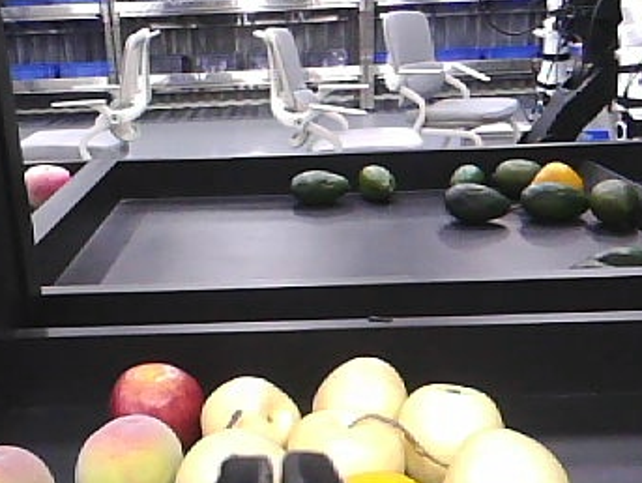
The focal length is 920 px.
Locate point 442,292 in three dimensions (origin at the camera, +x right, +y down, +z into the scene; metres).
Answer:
(0.118, 0.051, 0.913)

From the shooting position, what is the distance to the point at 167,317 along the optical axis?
2.971 ft

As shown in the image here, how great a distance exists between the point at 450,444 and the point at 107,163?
41.87 inches

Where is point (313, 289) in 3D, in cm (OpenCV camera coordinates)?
(-0.8, 4.7, 90.5)

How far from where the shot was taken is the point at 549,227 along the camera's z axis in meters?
1.35

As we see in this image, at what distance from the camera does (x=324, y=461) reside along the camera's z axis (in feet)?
0.36

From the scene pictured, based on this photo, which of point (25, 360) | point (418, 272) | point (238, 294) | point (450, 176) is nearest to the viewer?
point (25, 360)

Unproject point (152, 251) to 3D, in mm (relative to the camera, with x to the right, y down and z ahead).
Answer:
(-232, 14, 1262)

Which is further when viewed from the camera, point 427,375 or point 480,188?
point 480,188

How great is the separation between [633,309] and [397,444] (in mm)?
386

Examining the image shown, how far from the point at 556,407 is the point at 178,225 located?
75.1 cm

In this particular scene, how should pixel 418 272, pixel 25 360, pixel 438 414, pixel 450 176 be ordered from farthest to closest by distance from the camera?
pixel 450 176 → pixel 418 272 → pixel 25 360 → pixel 438 414

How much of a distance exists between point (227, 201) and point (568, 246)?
22.38 inches

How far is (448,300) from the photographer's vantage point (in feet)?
3.00

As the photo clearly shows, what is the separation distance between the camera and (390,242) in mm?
1289

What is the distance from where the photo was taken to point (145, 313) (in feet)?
2.96

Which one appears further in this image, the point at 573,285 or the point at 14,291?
the point at 573,285

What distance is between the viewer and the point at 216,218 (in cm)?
143.6

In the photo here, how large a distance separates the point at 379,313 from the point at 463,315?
8.3 centimetres

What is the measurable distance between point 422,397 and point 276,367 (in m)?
0.18

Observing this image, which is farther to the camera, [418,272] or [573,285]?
[418,272]

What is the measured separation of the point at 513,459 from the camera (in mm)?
577

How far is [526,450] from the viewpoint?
585 millimetres
